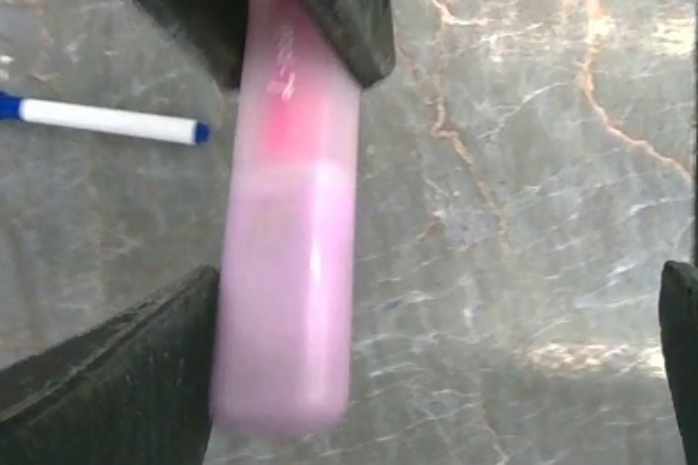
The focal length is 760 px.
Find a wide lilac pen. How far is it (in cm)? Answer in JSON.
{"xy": [282, 353], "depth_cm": 12.3}
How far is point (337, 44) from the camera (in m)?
0.134
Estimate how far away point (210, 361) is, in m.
0.135
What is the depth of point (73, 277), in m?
0.302
